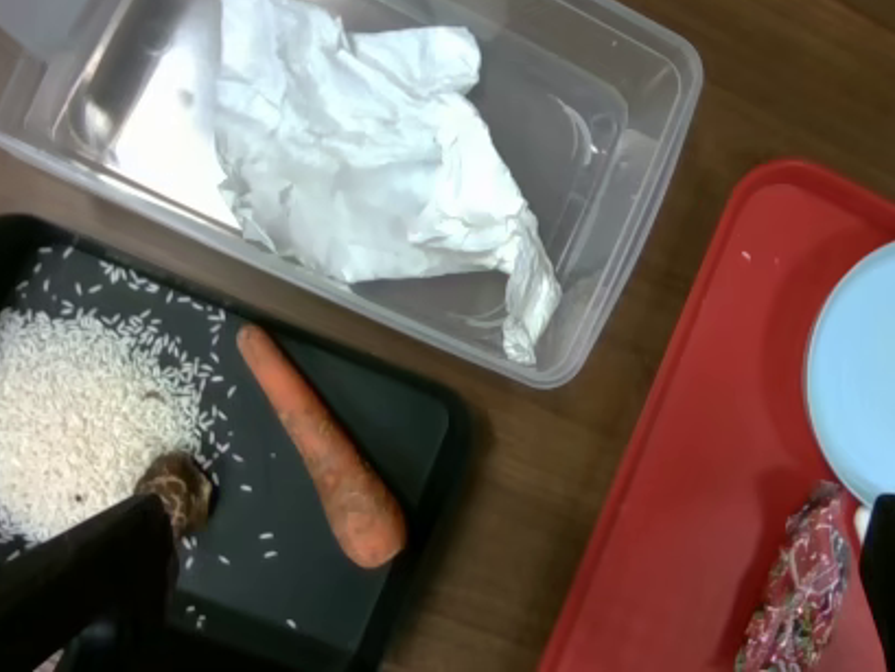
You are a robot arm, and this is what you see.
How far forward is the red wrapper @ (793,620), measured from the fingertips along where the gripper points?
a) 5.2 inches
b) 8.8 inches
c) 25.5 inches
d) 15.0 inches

b) 8.8 inches

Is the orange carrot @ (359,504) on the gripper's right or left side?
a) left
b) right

a) left

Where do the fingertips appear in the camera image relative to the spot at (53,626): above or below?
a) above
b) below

a) above

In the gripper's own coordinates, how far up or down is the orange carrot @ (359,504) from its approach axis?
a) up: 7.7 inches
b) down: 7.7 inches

b) down: 7.7 inches

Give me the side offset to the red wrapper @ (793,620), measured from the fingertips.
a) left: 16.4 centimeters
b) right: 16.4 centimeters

b) right: 16.4 centimeters

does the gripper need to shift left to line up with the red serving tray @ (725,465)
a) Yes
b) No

b) No

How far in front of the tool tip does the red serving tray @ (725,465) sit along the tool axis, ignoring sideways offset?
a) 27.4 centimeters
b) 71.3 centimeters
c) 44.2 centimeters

a) 27.4 centimeters

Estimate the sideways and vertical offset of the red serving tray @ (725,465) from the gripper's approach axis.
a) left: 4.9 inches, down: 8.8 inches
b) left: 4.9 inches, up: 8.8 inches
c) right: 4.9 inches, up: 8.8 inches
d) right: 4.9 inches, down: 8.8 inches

d) right: 4.9 inches, down: 8.8 inches

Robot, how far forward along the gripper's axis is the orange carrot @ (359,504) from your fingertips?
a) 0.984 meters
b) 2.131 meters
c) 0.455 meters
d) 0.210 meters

d) 0.210 meters

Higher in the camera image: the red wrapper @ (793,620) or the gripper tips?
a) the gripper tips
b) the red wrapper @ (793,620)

a) the gripper tips

